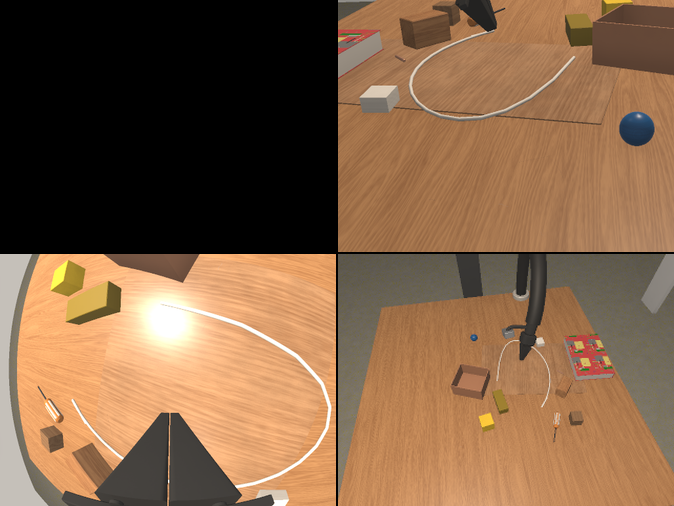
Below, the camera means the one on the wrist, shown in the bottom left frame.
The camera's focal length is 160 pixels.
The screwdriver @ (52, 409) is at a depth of 0.255 m.
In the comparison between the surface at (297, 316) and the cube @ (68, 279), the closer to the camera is the surface at (297, 316).
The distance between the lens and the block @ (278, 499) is 0.120 m.
